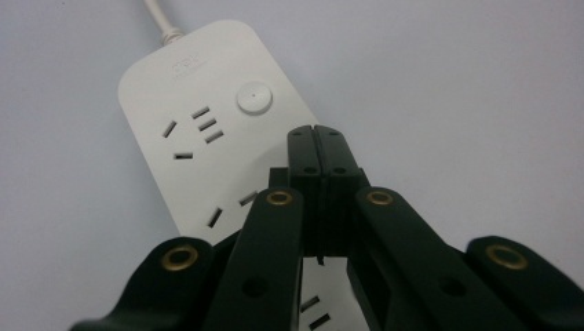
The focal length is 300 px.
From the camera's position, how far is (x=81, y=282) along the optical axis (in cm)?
13.8

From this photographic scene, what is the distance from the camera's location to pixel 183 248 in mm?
63

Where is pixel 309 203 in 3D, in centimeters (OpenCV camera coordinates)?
(0.5, 1.0, 8.3)

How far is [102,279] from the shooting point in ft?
0.450

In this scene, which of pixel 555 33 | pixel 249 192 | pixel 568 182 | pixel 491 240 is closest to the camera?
pixel 491 240

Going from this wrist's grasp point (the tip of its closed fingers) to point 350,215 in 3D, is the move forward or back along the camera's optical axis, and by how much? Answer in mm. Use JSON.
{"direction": "back", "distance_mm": 29}

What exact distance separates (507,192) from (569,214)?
0.087 ft

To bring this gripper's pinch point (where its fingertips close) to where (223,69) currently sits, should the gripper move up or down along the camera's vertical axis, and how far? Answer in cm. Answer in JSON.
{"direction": "up", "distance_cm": 3.8}

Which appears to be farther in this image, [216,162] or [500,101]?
[500,101]

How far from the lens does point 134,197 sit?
148 mm

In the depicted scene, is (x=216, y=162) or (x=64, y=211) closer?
(x=216, y=162)

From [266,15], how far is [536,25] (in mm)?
151

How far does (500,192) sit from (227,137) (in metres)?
0.126

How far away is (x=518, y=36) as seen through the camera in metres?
0.162

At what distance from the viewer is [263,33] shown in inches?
6.87

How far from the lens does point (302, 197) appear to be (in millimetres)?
75

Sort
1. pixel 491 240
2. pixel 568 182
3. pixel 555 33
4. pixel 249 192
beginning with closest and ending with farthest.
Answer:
1. pixel 491 240
2. pixel 249 192
3. pixel 568 182
4. pixel 555 33

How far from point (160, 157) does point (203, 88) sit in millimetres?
35

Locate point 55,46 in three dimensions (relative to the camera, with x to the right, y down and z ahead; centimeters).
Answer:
(-14.4, -7.3, 18.1)

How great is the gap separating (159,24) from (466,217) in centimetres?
17.9

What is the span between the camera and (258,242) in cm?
6.1

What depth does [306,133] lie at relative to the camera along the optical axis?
105mm

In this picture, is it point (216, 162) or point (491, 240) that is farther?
point (216, 162)

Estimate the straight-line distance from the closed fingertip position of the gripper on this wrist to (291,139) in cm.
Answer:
1.0

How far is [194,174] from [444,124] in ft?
0.399

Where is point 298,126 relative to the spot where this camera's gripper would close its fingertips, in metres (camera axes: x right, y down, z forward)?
(-0.002, -0.012, 0.015)

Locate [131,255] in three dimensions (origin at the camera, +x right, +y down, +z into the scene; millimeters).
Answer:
(-76, 42, 140)
